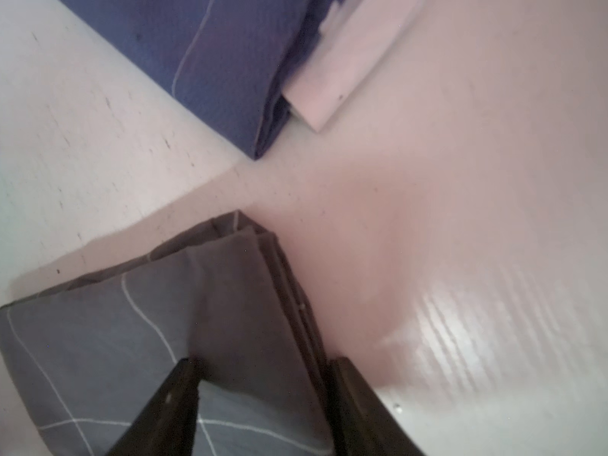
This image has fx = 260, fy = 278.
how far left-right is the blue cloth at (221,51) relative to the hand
1.6 centimetres left
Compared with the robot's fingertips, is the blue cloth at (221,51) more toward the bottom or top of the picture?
top
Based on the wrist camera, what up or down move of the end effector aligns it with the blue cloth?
9.8 centimetres up
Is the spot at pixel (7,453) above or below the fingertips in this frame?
below
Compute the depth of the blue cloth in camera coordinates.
~7.6 centimetres
